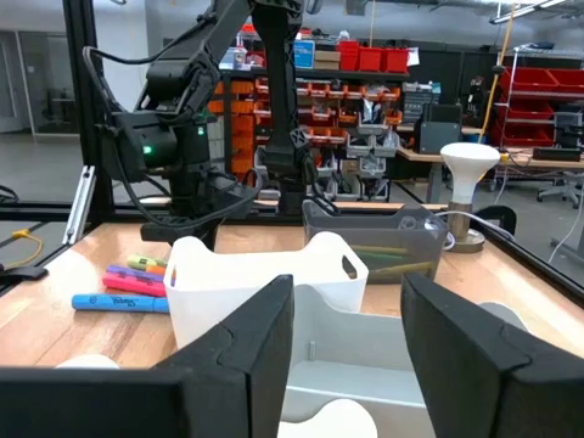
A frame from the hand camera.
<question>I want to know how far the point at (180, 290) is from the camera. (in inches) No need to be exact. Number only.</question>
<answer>14</answer>
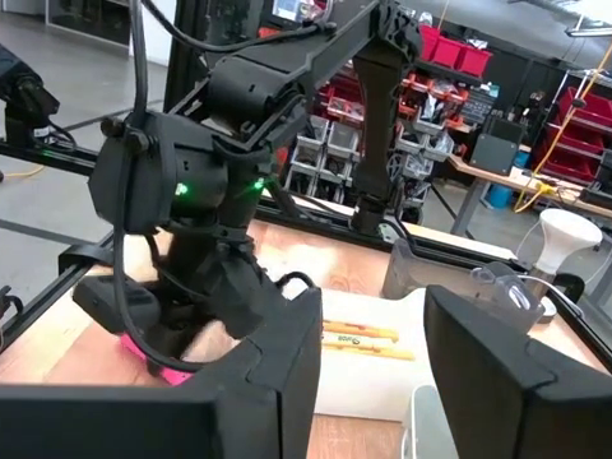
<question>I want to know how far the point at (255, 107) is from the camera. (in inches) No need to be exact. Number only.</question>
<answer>12</answer>
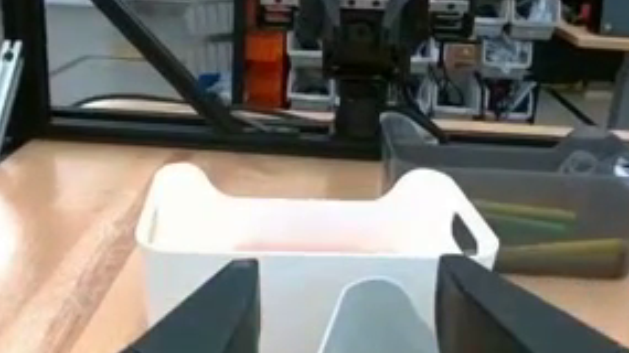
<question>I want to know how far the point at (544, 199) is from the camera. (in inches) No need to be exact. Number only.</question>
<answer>21</answer>
